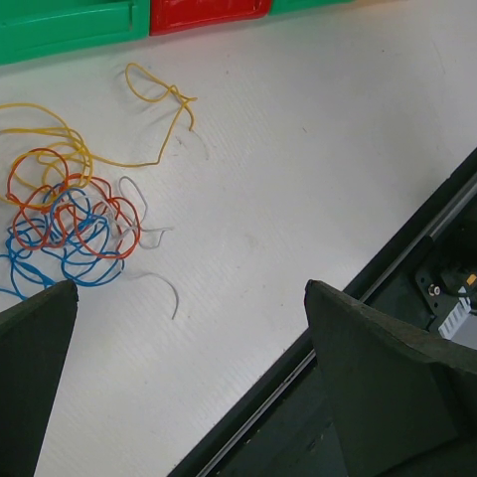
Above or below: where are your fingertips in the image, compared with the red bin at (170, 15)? below
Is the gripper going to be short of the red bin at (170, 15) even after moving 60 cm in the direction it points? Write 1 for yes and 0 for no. 0
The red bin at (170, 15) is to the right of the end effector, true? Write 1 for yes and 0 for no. 0
